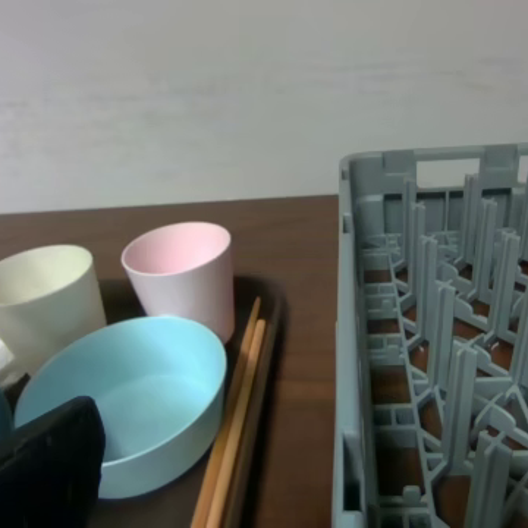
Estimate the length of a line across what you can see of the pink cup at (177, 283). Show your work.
True size ≈ 6.9 cm
Edges: (132, 285), (231, 281)
Size in pixels = sqrt((231 - 132)^2 + (285 - 281)^2) = 99 px
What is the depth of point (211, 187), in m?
0.627
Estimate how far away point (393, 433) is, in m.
0.278
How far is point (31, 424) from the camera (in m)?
0.081
